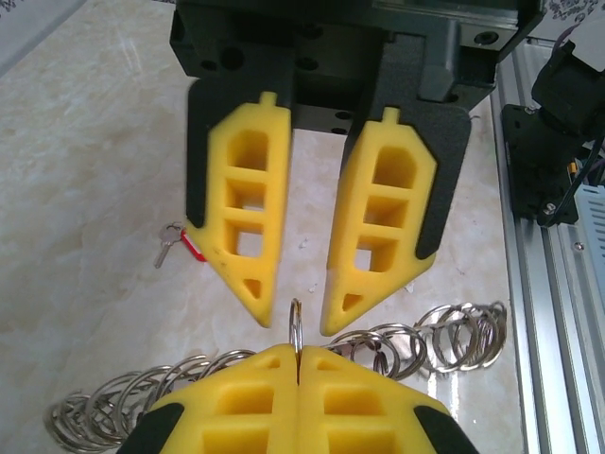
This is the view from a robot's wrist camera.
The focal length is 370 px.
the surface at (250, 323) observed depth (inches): 14
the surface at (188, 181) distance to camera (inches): 4
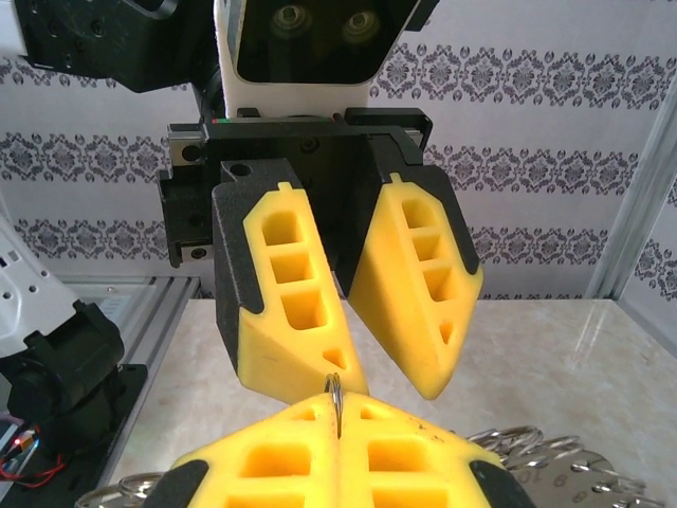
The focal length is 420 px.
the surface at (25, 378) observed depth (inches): 13
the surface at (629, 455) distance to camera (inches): 17
